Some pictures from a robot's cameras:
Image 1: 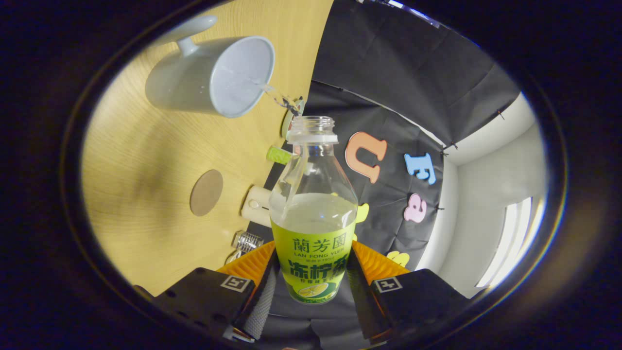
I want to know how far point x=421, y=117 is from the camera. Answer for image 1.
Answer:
About 977 mm
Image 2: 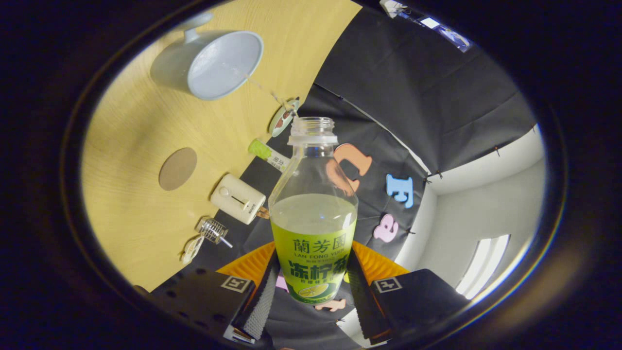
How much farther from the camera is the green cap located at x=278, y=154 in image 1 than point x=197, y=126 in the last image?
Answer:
375 mm
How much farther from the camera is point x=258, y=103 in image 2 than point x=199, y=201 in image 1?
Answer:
87 mm
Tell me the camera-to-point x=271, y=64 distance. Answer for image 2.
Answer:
About 203 mm
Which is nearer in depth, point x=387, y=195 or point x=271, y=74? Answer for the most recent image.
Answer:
Point x=271, y=74
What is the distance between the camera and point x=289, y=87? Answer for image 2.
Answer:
About 408 mm
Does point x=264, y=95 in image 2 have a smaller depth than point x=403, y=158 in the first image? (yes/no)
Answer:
Yes
